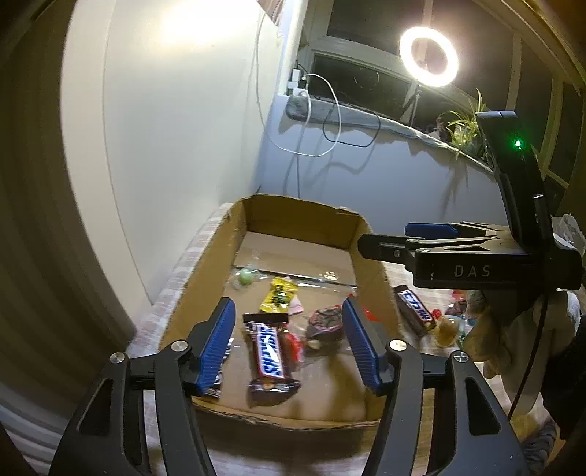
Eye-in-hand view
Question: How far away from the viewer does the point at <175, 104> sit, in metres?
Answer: 0.175 m

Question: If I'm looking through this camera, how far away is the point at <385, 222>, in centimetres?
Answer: 79.2 cm

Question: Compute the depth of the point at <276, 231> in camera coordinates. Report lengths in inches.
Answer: 12.8 in

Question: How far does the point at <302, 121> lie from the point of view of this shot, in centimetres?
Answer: 62.5 cm

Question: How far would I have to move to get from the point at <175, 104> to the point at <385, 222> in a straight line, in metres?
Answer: 0.781 m

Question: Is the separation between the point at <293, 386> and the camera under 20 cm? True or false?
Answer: true

